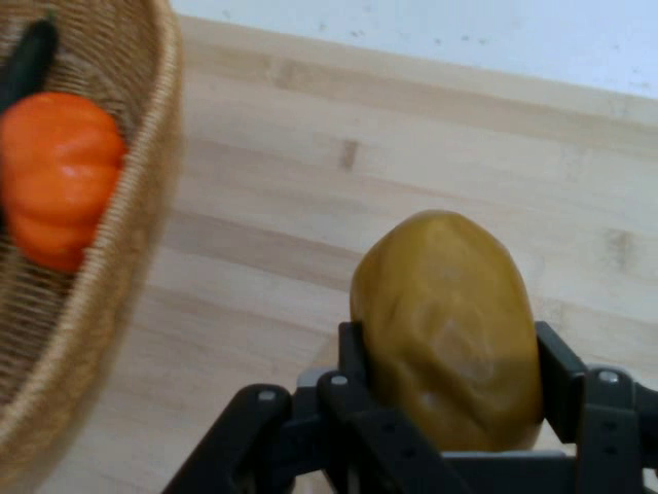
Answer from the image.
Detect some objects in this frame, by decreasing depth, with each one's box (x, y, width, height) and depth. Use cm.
- dark green cucumber: [0, 17, 59, 98], 36.3 cm
- orange pumpkin: [0, 93, 126, 180], 27.4 cm
- woven wicker basket: [0, 0, 181, 486], 27.1 cm

